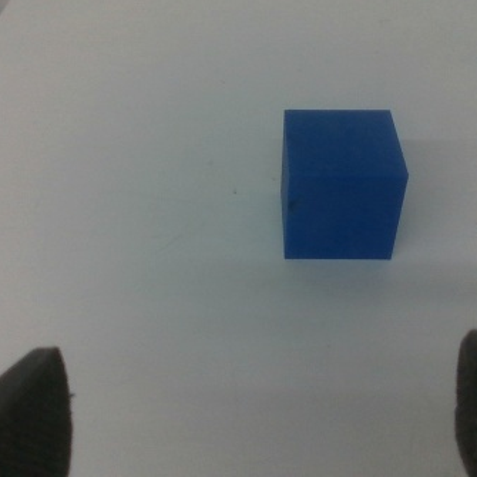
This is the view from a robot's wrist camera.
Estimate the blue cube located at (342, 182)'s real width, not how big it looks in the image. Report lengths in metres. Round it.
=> 0.05 m
